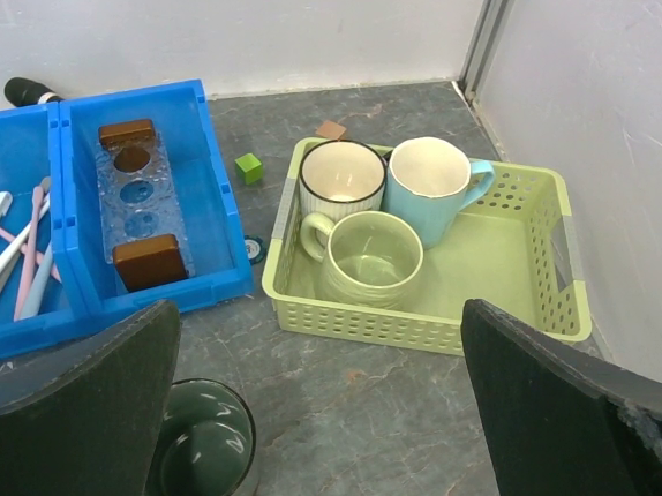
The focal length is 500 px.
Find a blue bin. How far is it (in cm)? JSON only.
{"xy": [170, 104], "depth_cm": 56.1}
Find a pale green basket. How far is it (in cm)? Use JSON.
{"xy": [502, 260], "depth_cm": 57.2}
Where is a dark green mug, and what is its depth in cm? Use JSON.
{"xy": [203, 476], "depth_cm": 40.3}
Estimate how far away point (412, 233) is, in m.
0.478
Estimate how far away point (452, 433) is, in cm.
46.2
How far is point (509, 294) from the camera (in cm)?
54.6
